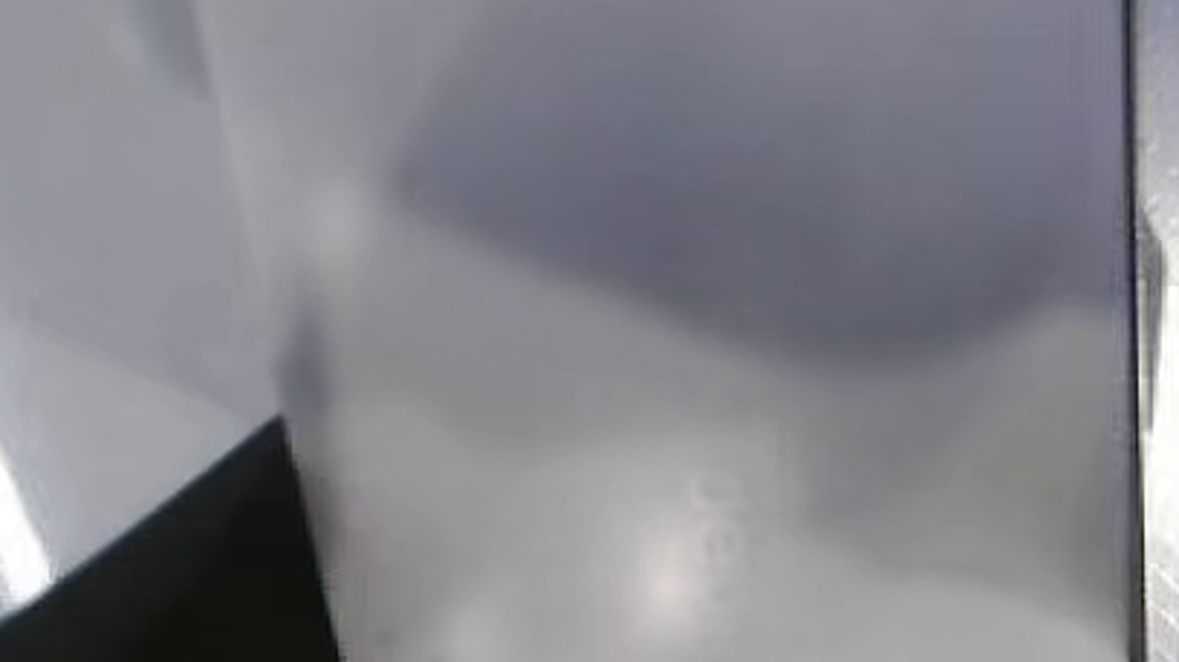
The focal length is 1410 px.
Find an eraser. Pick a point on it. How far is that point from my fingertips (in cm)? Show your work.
Where the fingertips would meet: pixel (779, 484), depth: about 12.1 cm
Eraser: pixel (674, 186), depth: about 9.6 cm
Ahead = object depth - fingertip depth = 9.6 - 12.1 = -2.5 cm
Right of the fingertips: about -0.7 cm
Down from the fingertips: about -2.5 cm
Total distance = sqrt(ahead^2 + right^2 + down^2) = sqrt((-2.5)^2 + (-0.7)^2 + (-2.5)^2) = 3.6 cm
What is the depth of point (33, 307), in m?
0.14
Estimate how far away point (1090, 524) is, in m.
0.11
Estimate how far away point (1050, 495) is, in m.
0.10
